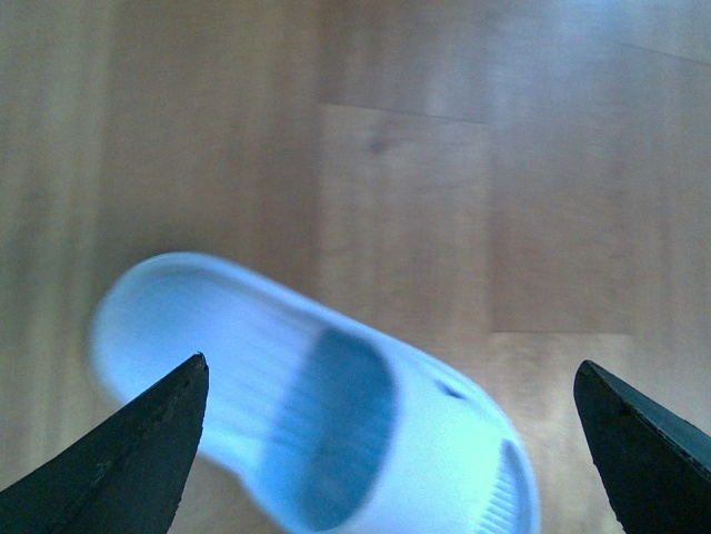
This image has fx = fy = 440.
- Of the spot at pixel (461,269) and the spot at pixel (317,339), which is a longer way from the camera?
- the spot at pixel (461,269)
- Let me check the distance from the spot at pixel (461,269) to the spot at pixel (230,285). No need to be exact.
- 6 in
- Of the two, the spot at pixel (504,97) and the spot at pixel (58,165), which is closest to the camera?
- the spot at pixel (58,165)
- What's the z-distance of the spot at pixel (230,285) from the camera? No need to be exact.
- 9 in
- Say the depth of the spot at pixel (266,66). No need to be exact.
- 10 in
- Could you work out the distance between the spot at pixel (317,339) and the spot at pixel (266,66)? No need to be exact.
- 6 in
- How far is the spot at pixel (504,97) away from the spot at pixel (224,409)? No need to be exact.
- 11 in
- Give the depth of the spot at pixel (224,409) relative to the camera. No need to be exact.
- 9 in
